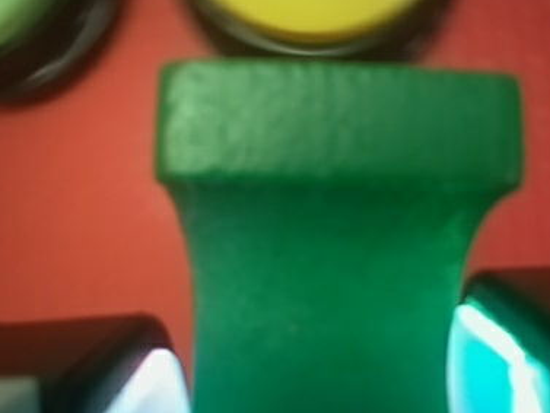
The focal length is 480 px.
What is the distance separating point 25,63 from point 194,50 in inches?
2.00

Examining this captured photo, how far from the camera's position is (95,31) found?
153mm

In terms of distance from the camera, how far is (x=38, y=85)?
156 mm

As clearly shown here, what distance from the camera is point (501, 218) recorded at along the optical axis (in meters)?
0.145

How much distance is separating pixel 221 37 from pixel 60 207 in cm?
7.8

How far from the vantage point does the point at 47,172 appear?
16.3 centimetres

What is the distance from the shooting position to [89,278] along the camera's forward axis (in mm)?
161

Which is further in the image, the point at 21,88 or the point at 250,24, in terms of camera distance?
the point at 21,88

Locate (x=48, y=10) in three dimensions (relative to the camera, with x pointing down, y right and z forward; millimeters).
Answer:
(-56, -65, 136)

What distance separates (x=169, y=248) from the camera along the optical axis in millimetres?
158

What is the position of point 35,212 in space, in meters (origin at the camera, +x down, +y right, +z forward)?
(0.002, -0.080, 0.164)

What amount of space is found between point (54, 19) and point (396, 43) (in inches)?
3.91

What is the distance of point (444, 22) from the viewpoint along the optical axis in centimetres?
14.7

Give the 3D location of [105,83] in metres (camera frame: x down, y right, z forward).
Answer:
(-0.040, -0.056, 0.160)

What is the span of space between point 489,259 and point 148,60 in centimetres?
12.7

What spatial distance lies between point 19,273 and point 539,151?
6.85 inches

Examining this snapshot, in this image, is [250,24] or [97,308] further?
[97,308]

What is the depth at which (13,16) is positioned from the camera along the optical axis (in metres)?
0.131

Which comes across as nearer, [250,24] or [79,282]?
[250,24]

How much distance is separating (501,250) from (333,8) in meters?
0.089

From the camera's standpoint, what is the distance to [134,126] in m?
0.159
